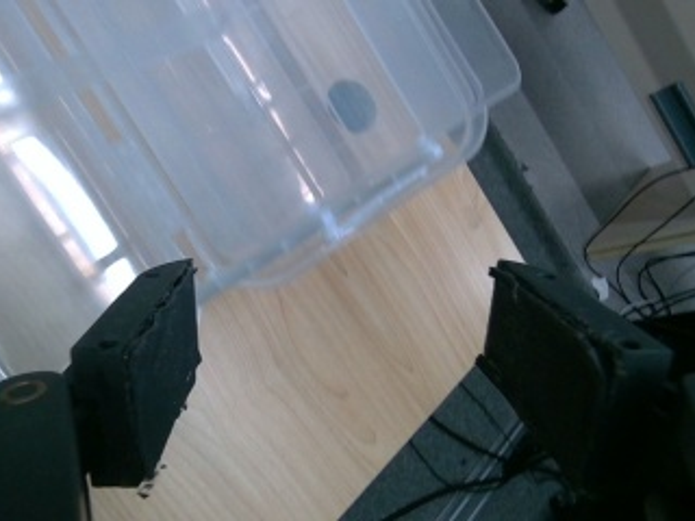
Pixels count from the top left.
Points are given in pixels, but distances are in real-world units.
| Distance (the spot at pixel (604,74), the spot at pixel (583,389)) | 1.980 metres. |
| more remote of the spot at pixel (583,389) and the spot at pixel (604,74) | The spot at pixel (604,74). |
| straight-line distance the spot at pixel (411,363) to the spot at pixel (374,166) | 0.169 metres. |
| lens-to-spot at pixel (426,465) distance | 1.081 metres. |
